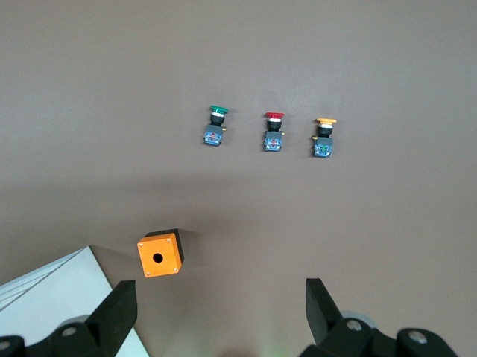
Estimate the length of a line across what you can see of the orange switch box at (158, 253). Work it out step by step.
Physical size: about 8.5 cm
Edges: (140, 257), (181, 249)
Size in pixels = sqrt((181 - 140)^2 + (257 - 249)^2) = 42 px
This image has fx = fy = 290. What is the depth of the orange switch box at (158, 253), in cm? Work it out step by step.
Distance from the camera = focal length * physical size / size in pixels = 290 * 8.5 / 42 = 58.7 cm
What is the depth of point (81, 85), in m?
0.60
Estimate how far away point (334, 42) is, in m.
0.57
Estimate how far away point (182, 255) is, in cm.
64.7
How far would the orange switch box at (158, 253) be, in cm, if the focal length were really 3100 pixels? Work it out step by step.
Distance from the camera = focal length * physical size / size in pixels = 3100 * 8.5 / 42 = 627.4 cm
